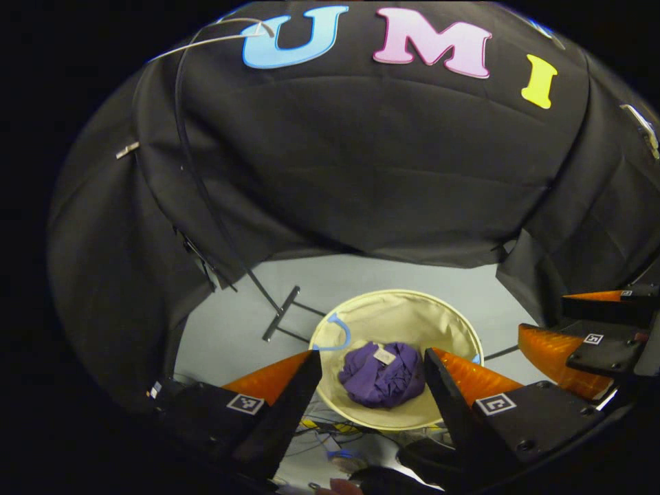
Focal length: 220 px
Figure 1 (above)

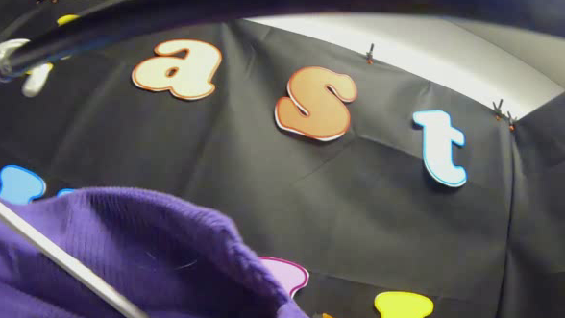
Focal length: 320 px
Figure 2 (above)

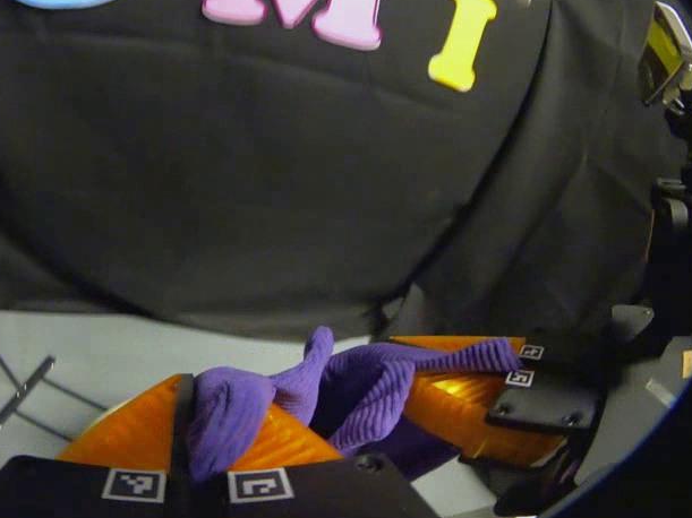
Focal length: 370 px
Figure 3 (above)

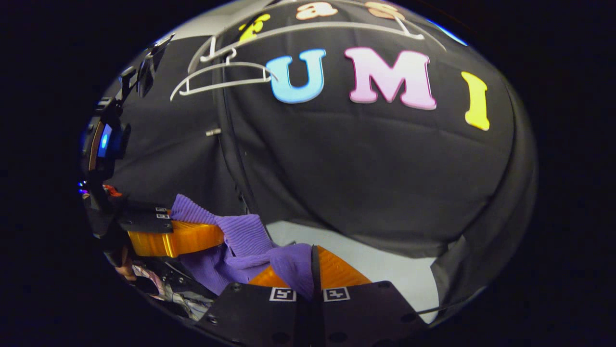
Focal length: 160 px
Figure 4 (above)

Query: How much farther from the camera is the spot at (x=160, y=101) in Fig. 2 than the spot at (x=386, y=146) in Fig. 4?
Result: 11.9 centimetres
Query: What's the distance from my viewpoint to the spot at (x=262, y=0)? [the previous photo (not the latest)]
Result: about 45.7 centimetres
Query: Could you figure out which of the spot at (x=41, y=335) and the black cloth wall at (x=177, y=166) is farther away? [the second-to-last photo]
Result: the spot at (x=41, y=335)
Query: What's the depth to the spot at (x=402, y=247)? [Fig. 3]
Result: about 105.4 centimetres
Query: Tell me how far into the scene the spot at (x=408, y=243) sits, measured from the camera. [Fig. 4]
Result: about 69.0 centimetres
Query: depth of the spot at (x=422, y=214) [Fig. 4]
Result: about 63.0 centimetres
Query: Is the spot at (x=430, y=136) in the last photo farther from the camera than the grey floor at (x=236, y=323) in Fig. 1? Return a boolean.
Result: false
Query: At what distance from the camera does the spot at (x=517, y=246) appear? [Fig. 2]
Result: about 68.6 centimetres
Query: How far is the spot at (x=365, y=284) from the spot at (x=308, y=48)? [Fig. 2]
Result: about 76.5 centimetres
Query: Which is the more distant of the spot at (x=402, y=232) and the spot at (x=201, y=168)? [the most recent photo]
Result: the spot at (x=201, y=168)
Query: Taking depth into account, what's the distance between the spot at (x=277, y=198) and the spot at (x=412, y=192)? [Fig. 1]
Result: about 46.3 centimetres
